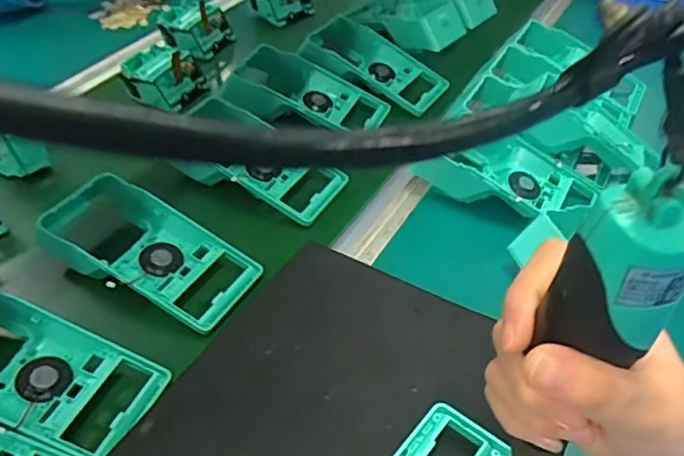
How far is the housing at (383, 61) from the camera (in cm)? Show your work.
Edge pixels: (315, 31), (439, 98)
Real size: about 17.6 cm
Size in pixels = sqrt((439 - 315)^2 + (98 - 31)^2) = 141 px
Focal length: about 560 px
Depth = focal length * real size / size in pixels = 560 * 17.6 / 141 = 69.9 cm
